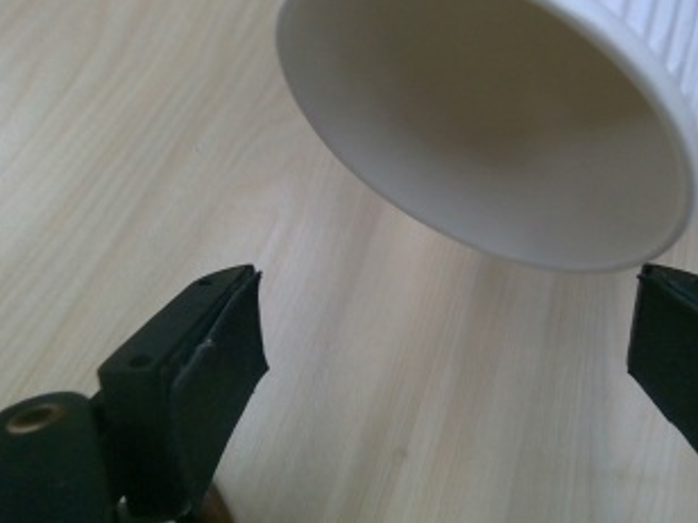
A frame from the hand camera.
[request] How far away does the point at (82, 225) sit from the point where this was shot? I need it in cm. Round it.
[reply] Approx. 22 cm.
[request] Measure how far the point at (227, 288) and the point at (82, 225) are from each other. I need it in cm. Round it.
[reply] Approx. 16 cm.
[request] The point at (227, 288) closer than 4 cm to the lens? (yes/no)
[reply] No.
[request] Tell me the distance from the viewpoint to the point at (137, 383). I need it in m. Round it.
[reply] Approx. 0.07 m.
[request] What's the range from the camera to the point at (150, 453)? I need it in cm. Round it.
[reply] Approx. 7 cm.
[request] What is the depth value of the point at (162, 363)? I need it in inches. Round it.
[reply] Approx. 3 in.
